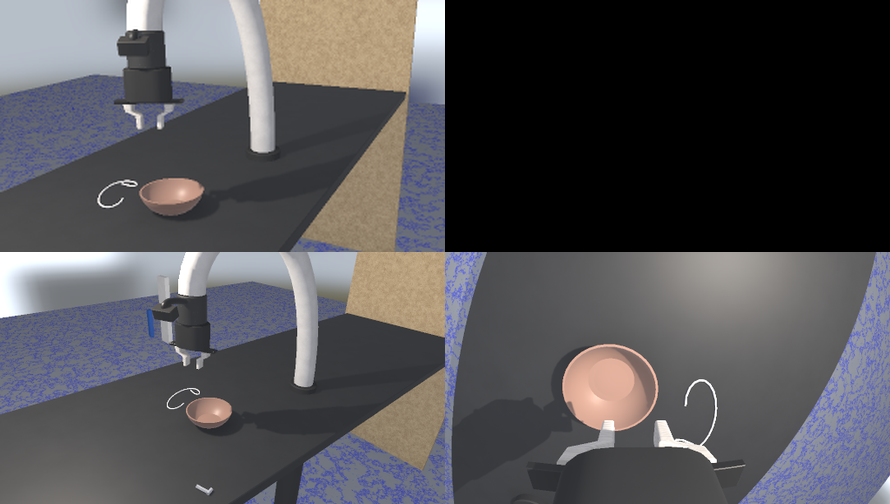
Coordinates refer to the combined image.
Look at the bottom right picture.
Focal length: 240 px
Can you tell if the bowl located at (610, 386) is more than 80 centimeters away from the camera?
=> No
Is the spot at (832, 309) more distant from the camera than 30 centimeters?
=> Yes
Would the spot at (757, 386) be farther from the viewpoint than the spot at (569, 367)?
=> Yes
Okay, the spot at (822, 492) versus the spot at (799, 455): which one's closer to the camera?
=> spot at (799, 455)
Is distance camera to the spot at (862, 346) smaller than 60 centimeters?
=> No
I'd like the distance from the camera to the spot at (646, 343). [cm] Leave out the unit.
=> 32.9
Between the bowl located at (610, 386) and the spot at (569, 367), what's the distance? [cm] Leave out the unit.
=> 7.5
